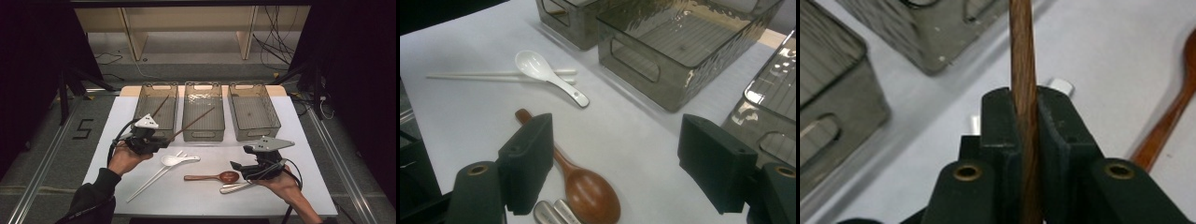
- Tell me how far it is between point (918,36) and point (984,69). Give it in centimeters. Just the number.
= 6.4
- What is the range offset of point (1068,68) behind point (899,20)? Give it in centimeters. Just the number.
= 5.5
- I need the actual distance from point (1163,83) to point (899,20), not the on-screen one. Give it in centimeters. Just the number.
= 19.6
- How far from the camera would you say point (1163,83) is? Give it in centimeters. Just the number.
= 26.4
